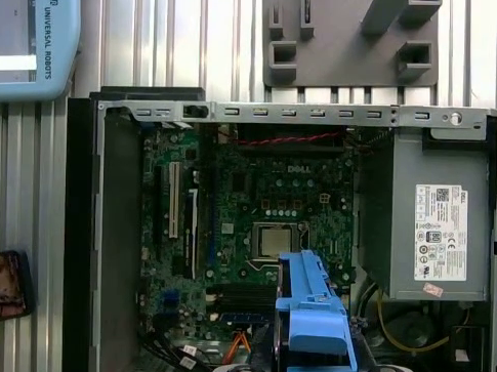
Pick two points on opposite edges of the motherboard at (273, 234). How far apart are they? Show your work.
True size ≈ 24.4 cm
Opposite edges: (142, 232), (353, 236)
Size in pixels = √((353 − 142)² + (236 − 232)²) = 211 px
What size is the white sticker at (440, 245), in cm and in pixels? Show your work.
True size ≈ 7.6 cm
Opposite edges: (440, 280), (441, 186)
Size in pixels = √((441 − 440)² + (280 − 186)²) = 94 px
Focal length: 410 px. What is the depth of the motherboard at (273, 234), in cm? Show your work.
Distance from the camera = focal length × true size ÷ size in pixels = 410 × 24.4 ÷ 211 = 47.4 cm
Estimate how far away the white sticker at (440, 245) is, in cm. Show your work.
Distance from the camera = focal length × true size ÷ size in pixels = 410 × 7.6 ÷ 94 = 33.1 cm
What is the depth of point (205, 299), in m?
0.47
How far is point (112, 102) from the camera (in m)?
0.32
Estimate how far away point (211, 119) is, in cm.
31.2
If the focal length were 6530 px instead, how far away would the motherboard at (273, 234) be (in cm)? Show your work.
Distance from the camera = focal length × true size ÷ size in pixels = 6530 × 24.4 ÷ 211 = 755.1 cm
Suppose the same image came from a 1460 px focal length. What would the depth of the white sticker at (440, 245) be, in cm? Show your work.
Distance from the camera = focal length × true size ÷ size in pixels = 1460 × 7.6 ÷ 94 = 118.0 cm
